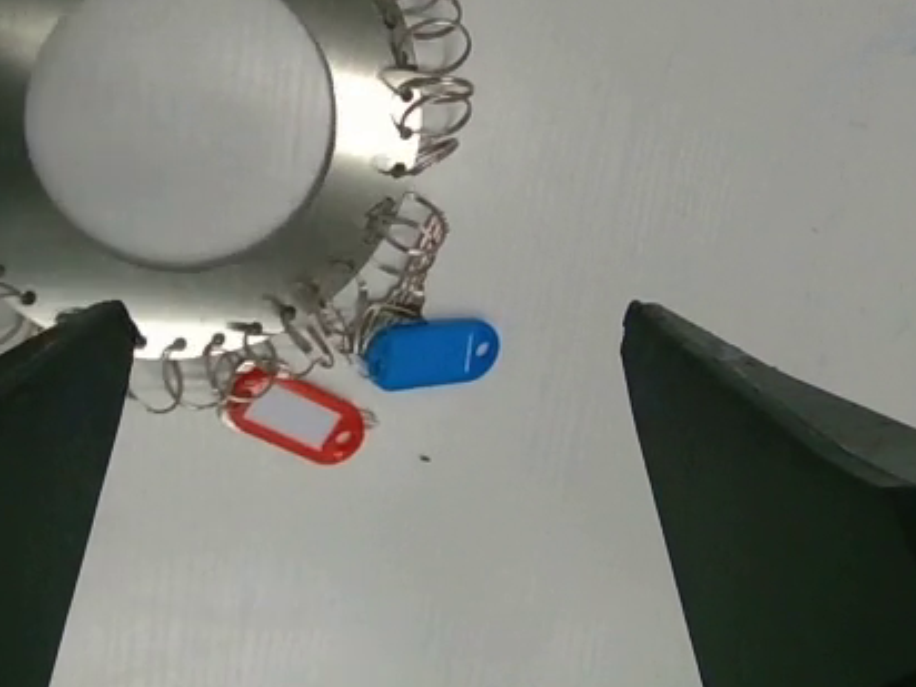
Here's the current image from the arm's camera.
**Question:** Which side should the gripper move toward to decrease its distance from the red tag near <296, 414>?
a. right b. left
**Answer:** b

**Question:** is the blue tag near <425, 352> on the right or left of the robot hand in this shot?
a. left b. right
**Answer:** b

